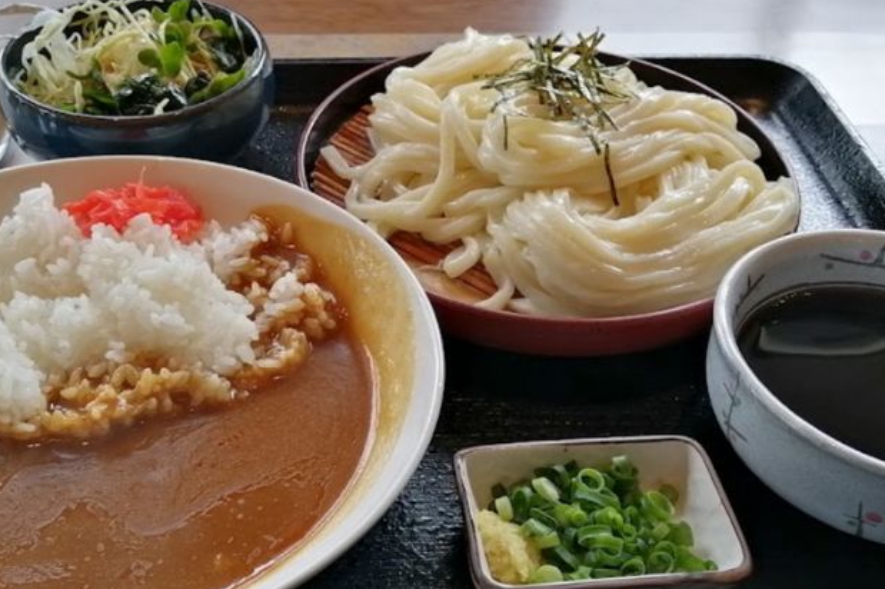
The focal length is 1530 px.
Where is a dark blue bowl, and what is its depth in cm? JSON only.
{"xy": [145, 132], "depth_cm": 65.0}
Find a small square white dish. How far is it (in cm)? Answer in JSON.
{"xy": [652, 473], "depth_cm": 56.2}
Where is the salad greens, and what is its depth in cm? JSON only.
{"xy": [132, 55], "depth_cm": 69.1}
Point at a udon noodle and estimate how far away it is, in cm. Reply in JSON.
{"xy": [562, 185], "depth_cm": 64.1}
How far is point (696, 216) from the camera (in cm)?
62.8
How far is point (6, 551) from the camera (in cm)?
51.9
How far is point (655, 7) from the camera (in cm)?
92.5
